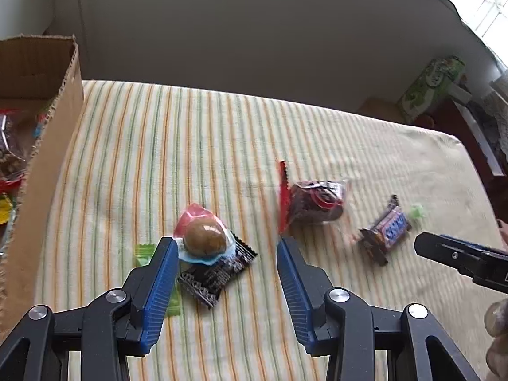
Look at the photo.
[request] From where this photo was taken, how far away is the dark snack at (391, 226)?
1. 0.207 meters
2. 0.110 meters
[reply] 1. 0.207 meters
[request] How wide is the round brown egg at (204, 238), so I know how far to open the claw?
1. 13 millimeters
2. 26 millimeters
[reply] 2. 26 millimeters
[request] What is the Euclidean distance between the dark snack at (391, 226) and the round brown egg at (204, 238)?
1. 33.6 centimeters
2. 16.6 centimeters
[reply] 2. 16.6 centimeters
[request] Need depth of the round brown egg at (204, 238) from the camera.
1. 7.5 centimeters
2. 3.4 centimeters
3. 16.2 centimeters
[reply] 3. 16.2 centimeters
